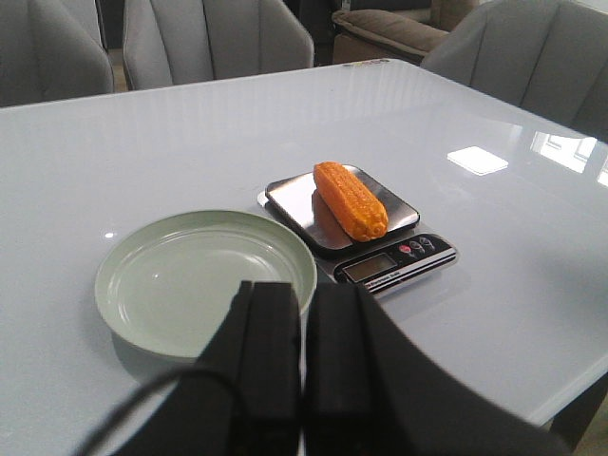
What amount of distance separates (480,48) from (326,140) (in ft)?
1.963

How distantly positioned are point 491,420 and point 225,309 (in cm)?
37.8

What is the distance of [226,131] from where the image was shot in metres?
0.762

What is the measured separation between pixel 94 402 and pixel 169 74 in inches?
37.60

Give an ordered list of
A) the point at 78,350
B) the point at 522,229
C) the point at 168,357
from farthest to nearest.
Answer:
1. the point at 522,229
2. the point at 78,350
3. the point at 168,357

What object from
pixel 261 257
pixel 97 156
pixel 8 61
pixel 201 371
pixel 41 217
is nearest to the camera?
pixel 201 371

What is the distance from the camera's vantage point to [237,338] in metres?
0.089

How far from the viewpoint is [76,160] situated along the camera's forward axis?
2.153ft

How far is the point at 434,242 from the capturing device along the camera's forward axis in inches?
19.84

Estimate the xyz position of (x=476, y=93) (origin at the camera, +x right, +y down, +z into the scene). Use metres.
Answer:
(0.364, -0.240, 0.994)

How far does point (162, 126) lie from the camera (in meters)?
0.765

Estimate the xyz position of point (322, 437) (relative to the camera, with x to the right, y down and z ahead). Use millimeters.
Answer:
(3, 38, 77)

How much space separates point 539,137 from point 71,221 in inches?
29.43

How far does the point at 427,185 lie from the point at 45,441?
0.520 m

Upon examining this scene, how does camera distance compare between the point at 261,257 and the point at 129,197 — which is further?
the point at 129,197

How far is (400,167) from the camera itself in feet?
2.280

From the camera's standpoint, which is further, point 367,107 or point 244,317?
point 367,107

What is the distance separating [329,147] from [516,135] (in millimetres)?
344

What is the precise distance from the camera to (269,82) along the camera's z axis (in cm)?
97.5

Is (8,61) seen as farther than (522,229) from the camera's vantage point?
Yes

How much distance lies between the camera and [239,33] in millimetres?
1226

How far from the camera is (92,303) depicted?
0.430m

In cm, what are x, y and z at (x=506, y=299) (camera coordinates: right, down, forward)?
(20.4, 9.4, 47.4)
